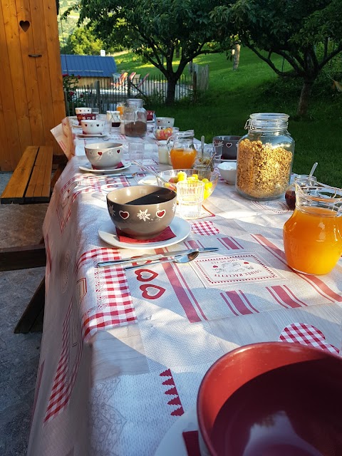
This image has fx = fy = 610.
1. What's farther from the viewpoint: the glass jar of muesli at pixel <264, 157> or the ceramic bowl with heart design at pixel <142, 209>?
The glass jar of muesli
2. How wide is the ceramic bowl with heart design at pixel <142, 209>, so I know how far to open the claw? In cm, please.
12.8 cm
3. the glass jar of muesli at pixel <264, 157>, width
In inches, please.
5.1 in
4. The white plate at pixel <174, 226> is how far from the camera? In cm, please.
124.9 cm
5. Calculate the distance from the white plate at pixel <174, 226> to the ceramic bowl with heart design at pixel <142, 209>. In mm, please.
130 mm
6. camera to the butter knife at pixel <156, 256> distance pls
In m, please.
1.133 m
